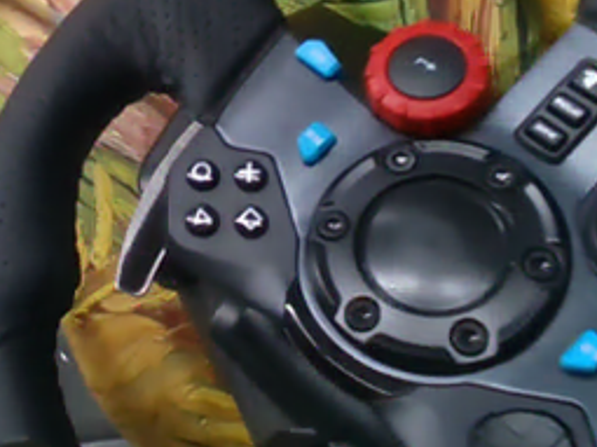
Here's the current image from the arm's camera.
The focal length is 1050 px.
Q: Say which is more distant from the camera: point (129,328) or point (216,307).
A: Point (129,328).
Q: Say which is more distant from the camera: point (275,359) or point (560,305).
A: Point (275,359).
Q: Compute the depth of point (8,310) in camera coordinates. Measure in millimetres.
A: Approximately 286 mm.
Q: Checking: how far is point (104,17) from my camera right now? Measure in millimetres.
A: Looks like 318 mm.
